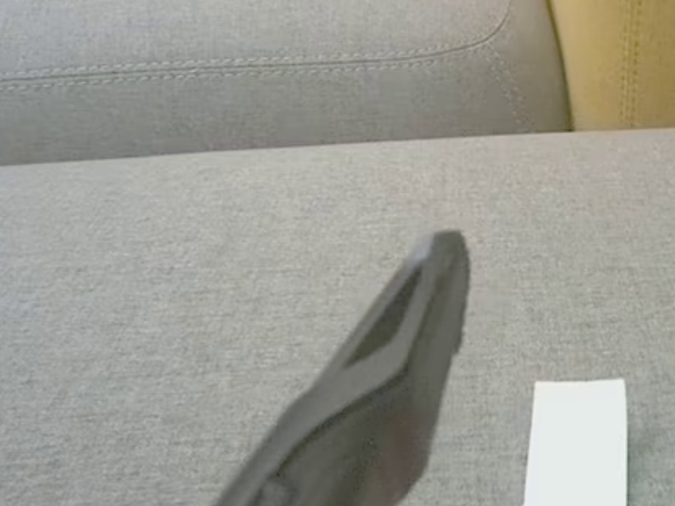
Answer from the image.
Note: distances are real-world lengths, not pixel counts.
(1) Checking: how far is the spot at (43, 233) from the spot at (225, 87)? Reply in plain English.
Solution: The distance separating the spot at (43, 233) and the spot at (225, 87) is roughly 203 mm.
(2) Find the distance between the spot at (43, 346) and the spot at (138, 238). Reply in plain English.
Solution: The actual distance between the spot at (43, 346) and the spot at (138, 238) is close to 55 mm.
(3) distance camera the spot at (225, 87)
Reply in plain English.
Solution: The photo places the spot at (225, 87) at a depth of 512 mm.
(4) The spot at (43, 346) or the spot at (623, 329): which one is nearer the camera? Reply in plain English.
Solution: Between the spot at (43, 346) and the spot at (623, 329), the one that comes first in depth is the spot at (623, 329).
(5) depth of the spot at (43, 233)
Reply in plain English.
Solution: Measured from the camera, the spot at (43, 233) is 334 mm away.
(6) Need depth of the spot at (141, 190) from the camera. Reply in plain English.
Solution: The estimated depth of the spot at (141, 190) from the camera is 351 mm.
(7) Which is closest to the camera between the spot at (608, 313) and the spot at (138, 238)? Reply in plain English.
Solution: Measured from the camera, the closer of the spot at (608, 313) and the spot at (138, 238) is the spot at (608, 313).
